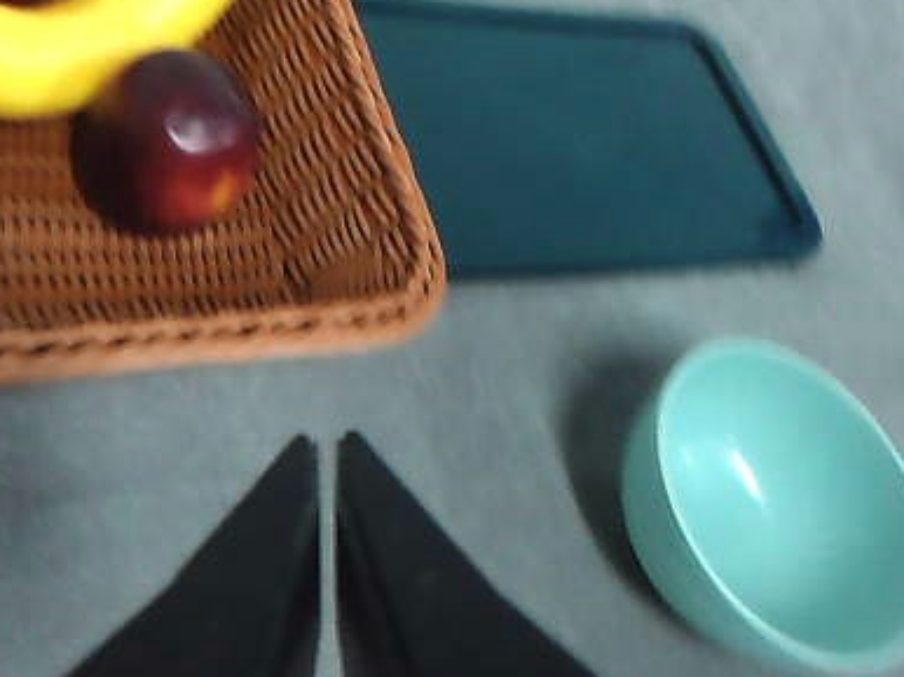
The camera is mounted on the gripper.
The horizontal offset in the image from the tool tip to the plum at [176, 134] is 0.051 m to the left.
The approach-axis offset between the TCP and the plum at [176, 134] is 0.229 m.
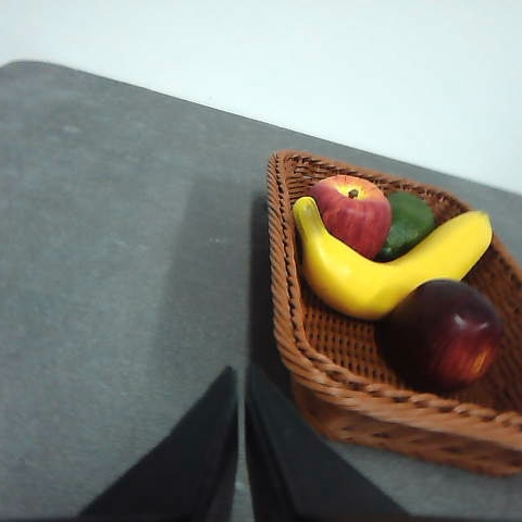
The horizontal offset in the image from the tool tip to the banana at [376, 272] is 0.087 m to the right.
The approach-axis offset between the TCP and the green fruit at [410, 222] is 0.278 m.
